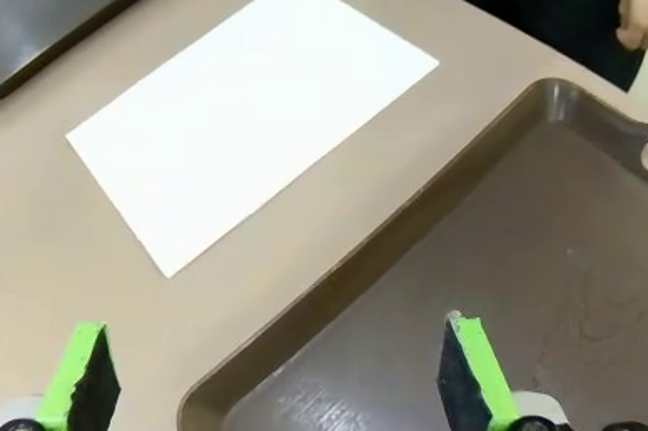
### real length of the paper (inches)? Tell me briefly.
Around 11.6 inches long.

### How far does the camera sit from the dark brown tray at pixel <628, 304> (inches)? Tell me briefly.
Estimated at 13.7 inches.

### How far is the dark brown tray at pixel <628, 304> located from the paper at pixel <221, 129> (inches)? Tell me briefly.
Close to 14.3 inches.

### Let me know the depth of the paper. (in inches) Tell me briefly.
21.1 inches, roughly.

